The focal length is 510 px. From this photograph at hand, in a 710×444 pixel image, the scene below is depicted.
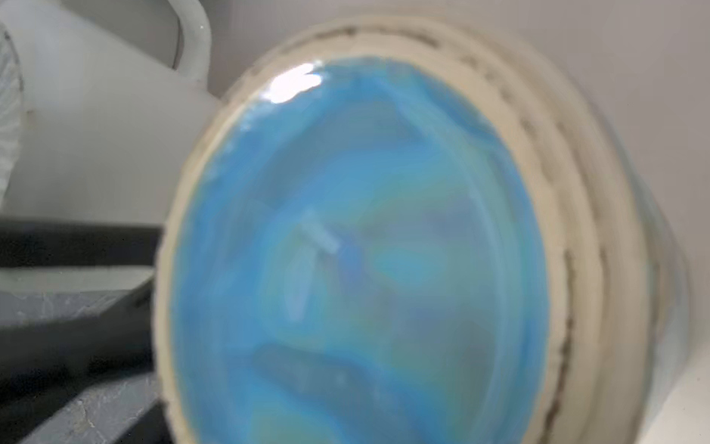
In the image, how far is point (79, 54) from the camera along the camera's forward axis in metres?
0.197

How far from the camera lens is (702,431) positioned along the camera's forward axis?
126 millimetres

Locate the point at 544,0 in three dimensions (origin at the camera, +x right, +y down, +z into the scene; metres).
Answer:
(0.067, -0.072, 0.180)

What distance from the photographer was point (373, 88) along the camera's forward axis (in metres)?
0.072

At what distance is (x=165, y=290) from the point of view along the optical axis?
0.082 metres

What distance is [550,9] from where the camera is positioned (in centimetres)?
17.8

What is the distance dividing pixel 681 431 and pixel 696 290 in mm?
40

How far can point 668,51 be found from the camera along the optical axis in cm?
15.0

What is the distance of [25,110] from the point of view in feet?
0.613

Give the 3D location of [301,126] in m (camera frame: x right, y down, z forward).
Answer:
(-0.006, -0.012, 0.077)

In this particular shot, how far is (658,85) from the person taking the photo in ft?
0.494

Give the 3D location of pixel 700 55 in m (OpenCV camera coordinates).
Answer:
(0.105, -0.048, 0.144)

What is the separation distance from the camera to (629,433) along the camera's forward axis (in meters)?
0.056
